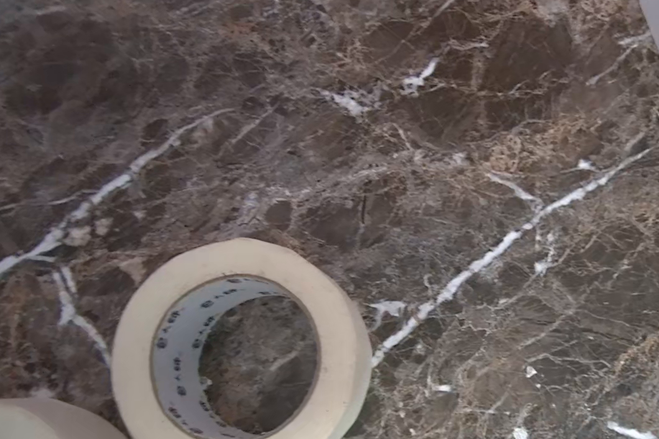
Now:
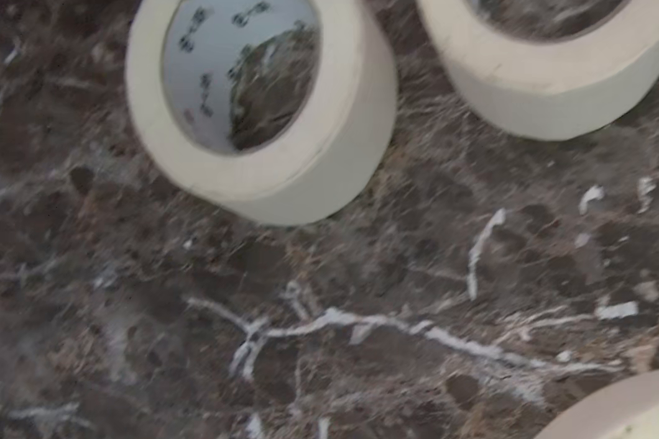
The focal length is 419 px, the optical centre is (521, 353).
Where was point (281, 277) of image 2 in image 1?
out of view
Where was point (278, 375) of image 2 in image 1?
out of view
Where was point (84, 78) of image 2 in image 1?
out of view
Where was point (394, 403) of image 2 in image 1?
out of view
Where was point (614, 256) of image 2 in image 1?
out of view
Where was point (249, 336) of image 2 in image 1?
out of view
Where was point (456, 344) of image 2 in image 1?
out of view
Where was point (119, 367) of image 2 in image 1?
out of view
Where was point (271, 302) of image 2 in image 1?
out of view
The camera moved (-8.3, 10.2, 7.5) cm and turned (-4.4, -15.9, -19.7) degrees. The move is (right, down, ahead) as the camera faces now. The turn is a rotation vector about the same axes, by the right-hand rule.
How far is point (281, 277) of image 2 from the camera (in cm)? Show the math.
Same point in image 1: out of view, so can't triangulate
Depth by eye: about 21.6 cm
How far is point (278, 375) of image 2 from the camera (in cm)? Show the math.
Same point in image 1: out of view, so can't triangulate
Depth by eye: about 21.5 cm
